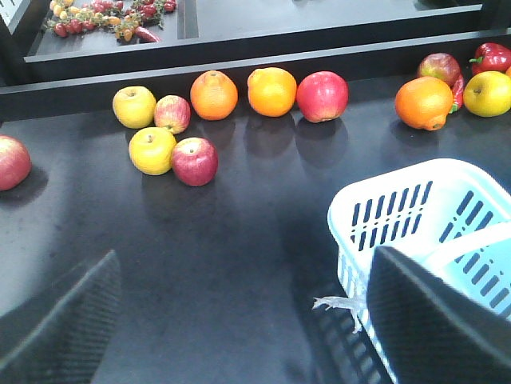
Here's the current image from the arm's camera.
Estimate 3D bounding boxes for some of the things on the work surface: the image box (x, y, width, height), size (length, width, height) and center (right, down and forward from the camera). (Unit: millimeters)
- red apple: [172, 138, 46, 48], [70, 58, 66], [-97, -40, 645] mm
- yellow apple: [129, 127, 47, 48], [74, 60, 65], [-171, -60, 666] mm

